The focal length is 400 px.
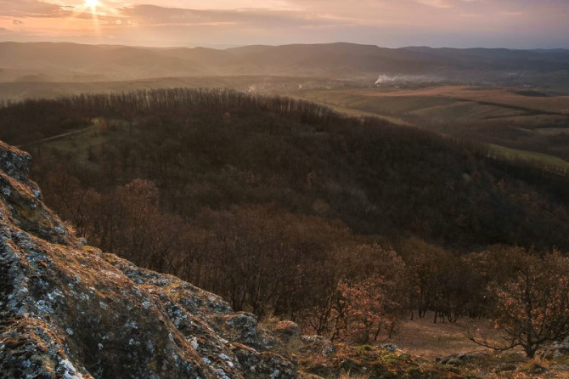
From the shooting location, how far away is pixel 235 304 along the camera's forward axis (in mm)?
33997

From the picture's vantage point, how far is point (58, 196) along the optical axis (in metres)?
42.6

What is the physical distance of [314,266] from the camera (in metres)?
38.0

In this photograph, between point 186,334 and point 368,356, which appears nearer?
point 186,334

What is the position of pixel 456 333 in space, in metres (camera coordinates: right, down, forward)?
(14.25, 12.00, 34.53)

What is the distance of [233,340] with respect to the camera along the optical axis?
36.3ft

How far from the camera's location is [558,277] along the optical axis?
89.0 ft

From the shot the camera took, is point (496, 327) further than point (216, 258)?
No

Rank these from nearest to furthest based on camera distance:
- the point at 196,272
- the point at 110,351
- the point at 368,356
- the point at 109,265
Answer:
the point at 110,351, the point at 109,265, the point at 368,356, the point at 196,272

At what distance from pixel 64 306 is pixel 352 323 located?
26354 mm

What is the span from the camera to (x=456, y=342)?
1218 inches

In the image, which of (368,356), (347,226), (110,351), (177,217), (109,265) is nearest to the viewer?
(110,351)

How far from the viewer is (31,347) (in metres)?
4.02

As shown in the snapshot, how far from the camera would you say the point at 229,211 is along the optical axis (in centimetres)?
7187

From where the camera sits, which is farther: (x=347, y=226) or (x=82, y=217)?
(x=347, y=226)

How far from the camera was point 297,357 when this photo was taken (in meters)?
12.4

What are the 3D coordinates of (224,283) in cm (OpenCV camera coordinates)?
(-545, 840, 3563)

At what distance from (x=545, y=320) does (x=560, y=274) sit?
4.13 metres

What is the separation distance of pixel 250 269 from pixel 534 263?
2459 cm

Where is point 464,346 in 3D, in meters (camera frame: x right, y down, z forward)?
(12.90, 11.33, 29.99)

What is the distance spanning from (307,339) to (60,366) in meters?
10.9

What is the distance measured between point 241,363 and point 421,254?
44020 mm

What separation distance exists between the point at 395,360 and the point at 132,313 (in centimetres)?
957
